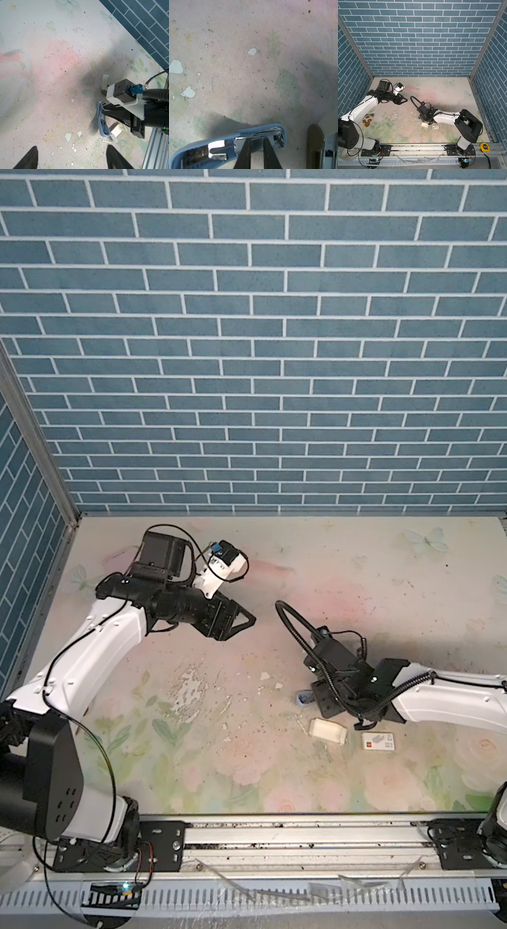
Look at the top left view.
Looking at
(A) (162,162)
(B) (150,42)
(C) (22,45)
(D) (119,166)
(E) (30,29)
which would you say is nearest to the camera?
(D) (119,166)

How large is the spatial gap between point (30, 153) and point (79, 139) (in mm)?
219

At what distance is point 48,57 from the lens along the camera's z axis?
322 mm

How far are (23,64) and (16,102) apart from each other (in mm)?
112

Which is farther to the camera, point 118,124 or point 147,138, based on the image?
point 147,138

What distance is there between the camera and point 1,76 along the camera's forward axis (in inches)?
9.33

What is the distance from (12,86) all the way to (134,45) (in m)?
0.610

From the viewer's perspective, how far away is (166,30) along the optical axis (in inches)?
23.52

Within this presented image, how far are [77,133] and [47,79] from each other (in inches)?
6.96

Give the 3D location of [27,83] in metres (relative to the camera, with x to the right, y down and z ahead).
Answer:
(-0.164, -0.003, 0.260)

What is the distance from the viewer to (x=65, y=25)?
41.6cm

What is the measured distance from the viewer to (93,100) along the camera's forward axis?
1.104 ft

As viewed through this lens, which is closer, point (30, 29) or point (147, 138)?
point (30, 29)

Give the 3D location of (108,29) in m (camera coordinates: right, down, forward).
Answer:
(0.114, -0.256, 0.540)

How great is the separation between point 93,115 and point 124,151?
0.150m

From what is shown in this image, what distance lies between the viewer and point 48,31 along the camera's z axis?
366 millimetres

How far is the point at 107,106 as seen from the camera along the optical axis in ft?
0.934

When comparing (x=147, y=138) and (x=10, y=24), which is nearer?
(x=10, y=24)

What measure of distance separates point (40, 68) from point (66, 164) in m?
0.264

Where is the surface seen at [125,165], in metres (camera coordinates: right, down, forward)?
(0.028, 0.052, 0.067)

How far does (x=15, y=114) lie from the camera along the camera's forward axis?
0.718 ft

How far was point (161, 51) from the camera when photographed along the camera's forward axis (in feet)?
2.155

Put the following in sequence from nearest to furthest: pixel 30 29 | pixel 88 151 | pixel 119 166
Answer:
1. pixel 119 166
2. pixel 88 151
3. pixel 30 29
